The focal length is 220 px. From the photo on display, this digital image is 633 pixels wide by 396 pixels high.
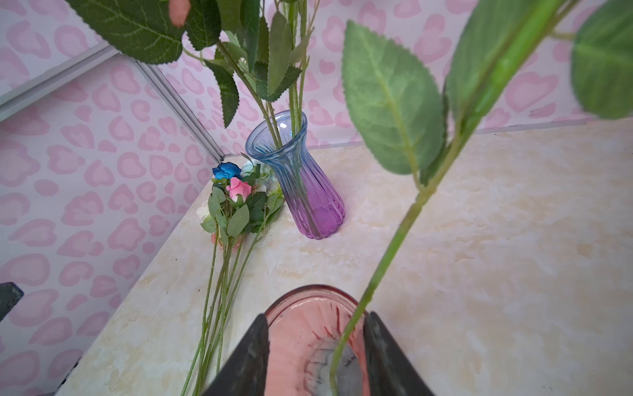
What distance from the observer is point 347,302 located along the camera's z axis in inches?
6.06

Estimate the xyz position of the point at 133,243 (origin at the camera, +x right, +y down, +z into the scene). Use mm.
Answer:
(-533, 121, 650)

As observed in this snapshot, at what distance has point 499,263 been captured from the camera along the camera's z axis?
317 mm

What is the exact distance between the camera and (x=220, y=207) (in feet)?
1.702

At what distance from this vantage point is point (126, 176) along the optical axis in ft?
2.065

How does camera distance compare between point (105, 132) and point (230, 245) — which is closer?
point (230, 245)

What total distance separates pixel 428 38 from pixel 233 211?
1.725 feet

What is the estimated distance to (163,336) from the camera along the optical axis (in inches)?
17.67

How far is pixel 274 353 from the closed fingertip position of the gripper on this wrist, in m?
0.094

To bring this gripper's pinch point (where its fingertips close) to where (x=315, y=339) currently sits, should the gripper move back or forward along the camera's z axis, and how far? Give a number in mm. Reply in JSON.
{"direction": "forward", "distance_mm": 87}

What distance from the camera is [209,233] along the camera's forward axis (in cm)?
59.3

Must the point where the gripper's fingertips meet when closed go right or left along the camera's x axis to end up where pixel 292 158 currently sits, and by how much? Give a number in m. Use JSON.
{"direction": "left", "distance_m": 0.030}

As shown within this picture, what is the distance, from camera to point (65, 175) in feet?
1.724

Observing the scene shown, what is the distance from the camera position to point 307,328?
0.177 metres

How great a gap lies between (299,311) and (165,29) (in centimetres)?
19.0

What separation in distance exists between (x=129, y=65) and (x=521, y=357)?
999 millimetres

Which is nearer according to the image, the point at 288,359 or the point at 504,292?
the point at 288,359

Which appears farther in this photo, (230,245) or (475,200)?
(230,245)

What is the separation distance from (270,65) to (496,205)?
1.342ft

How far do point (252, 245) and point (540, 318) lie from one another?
0.468 metres

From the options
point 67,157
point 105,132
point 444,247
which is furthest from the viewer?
point 105,132

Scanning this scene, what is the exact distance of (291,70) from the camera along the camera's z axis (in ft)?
0.587

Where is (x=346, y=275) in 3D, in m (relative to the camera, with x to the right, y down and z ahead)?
(0.056, 0.125, 0.388)

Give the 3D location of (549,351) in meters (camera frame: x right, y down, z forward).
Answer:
(0.265, 0.161, 0.248)

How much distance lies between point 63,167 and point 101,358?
416 mm

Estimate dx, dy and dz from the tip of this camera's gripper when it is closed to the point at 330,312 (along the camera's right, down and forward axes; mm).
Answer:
(13, 30, 74)

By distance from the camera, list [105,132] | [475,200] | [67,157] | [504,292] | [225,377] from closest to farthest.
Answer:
1. [225,377]
2. [504,292]
3. [475,200]
4. [67,157]
5. [105,132]
